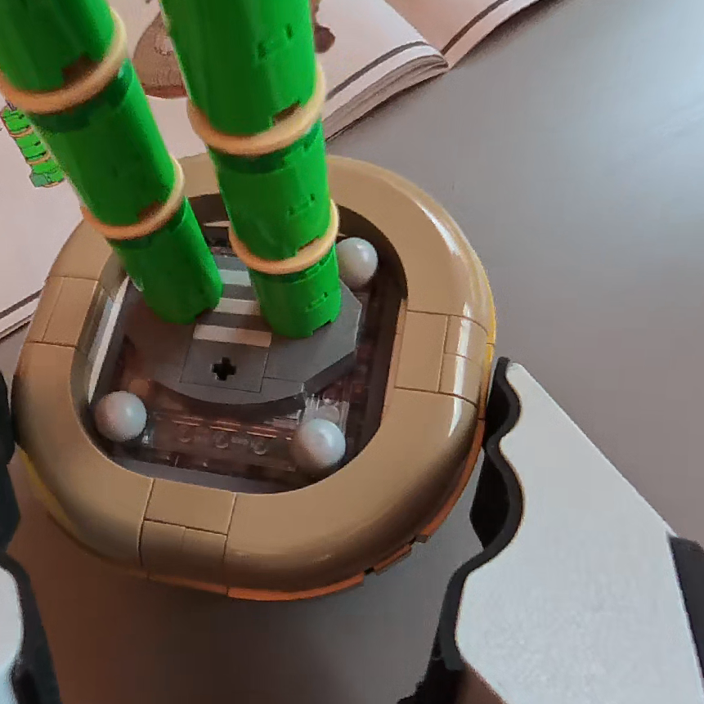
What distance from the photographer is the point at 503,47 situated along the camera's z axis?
0.233 meters

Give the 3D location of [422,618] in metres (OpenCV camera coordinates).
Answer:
(0.015, 0.064, 0.154)

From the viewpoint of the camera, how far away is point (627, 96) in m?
0.221

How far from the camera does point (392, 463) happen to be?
11.7 centimetres

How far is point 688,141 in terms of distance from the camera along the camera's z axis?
21.3 cm

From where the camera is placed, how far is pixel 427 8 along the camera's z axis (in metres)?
0.238

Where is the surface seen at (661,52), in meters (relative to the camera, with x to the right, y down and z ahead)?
(0.089, -0.088, 0.228)

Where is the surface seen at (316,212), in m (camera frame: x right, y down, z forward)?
(-0.007, -0.020, 0.101)

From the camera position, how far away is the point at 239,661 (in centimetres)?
14.9

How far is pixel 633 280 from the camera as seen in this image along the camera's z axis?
0.193 m

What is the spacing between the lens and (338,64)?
219 mm

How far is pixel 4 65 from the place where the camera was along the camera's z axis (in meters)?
0.075
